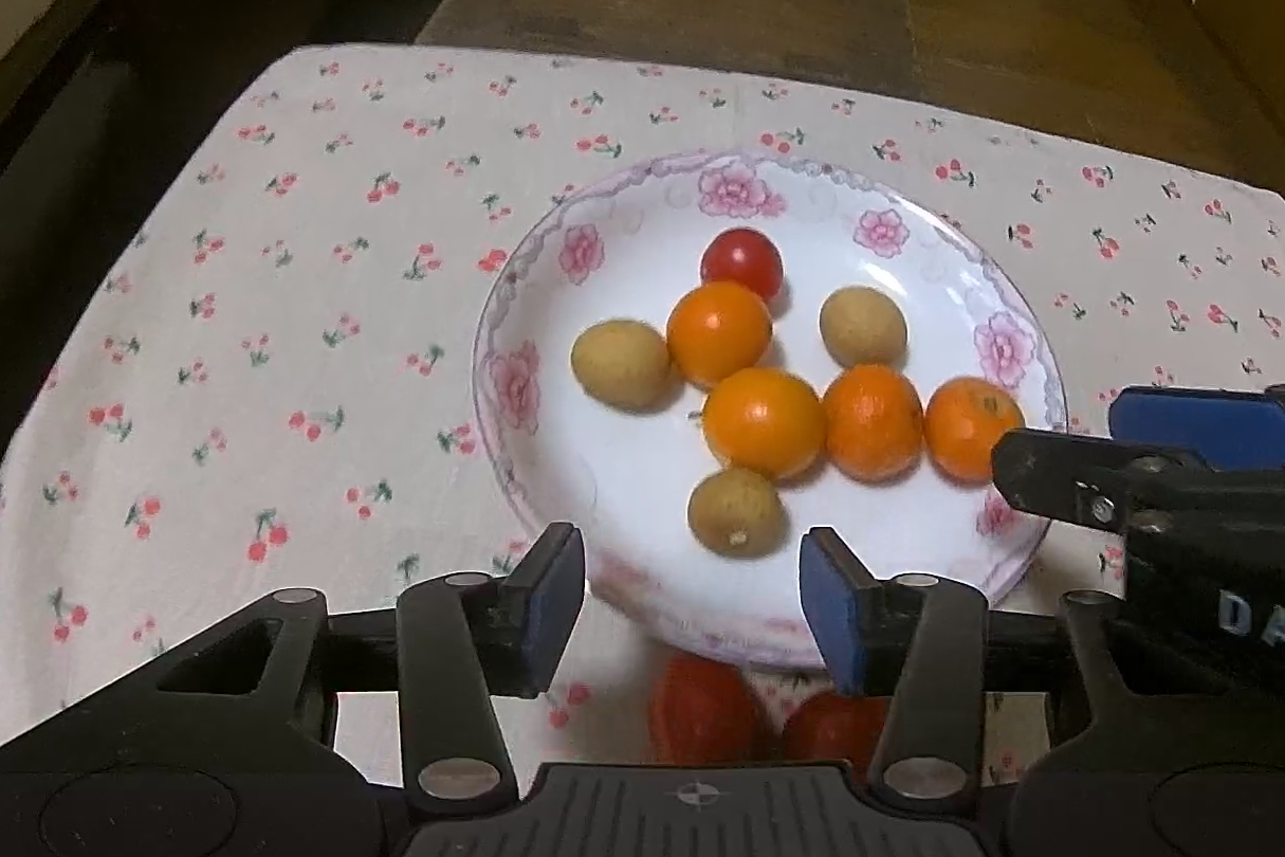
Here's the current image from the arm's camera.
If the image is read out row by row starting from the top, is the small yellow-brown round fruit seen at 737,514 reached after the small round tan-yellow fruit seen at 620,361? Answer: yes
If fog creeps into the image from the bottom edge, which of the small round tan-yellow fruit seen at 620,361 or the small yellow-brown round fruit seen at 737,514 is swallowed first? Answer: the small yellow-brown round fruit
